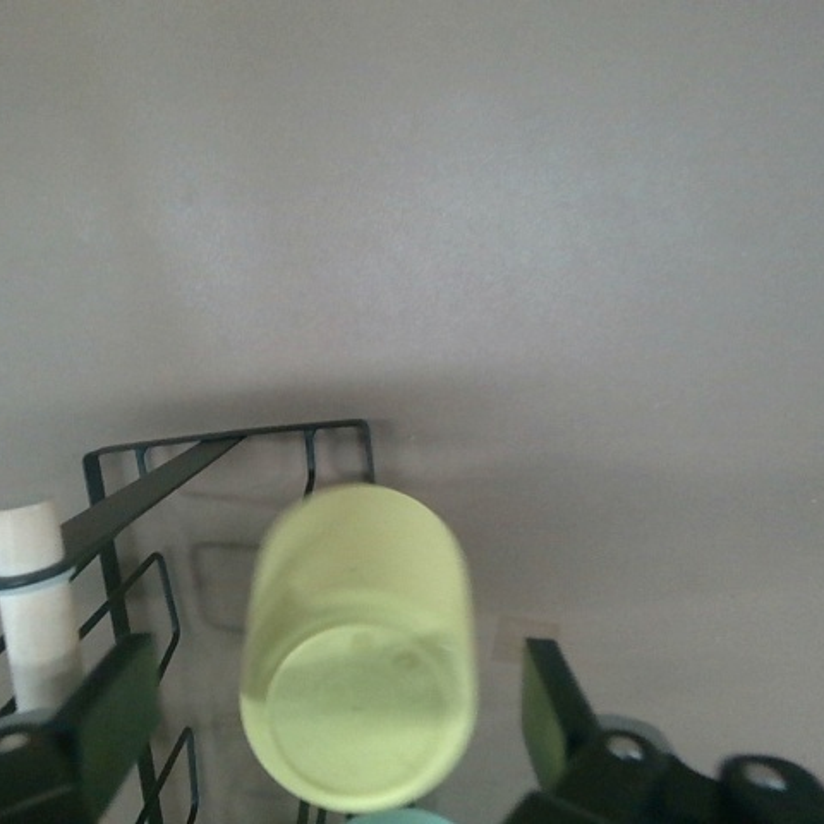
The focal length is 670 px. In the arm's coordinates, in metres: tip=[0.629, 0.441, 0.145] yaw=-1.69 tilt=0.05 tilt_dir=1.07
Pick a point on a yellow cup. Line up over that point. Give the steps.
Yellow cup: at (359, 651)
Spot straight below the gripper: (345, 656)
Error right in the image ≈ 0.004 m
Error up in the image ≈ 0.007 m
Image right, in the arm's axes = (cos(yaw), sin(yaw)) = (cos(-1.69), sin(-1.69)) = (-0.119, -0.993)
Image up, in the arm's axes = (-sin(yaw), cos(yaw)) = (0.993, -0.119)
Move = error right * image right + error up * image up = 0.004 * (-0.119, -0.993) + 0.007 * (0.993, -0.119) = (0.006, -0.005) m
Goal = tip + move = (0.629, 0.441) + (0.006, -0.005) = (0.635, 0.436) m
Distance to move = sqrt(0.006^2 + (-0.005)^2) = 0.008 m
Lined up already (within 0.02 m)? 0.008 < 0.02, so yes
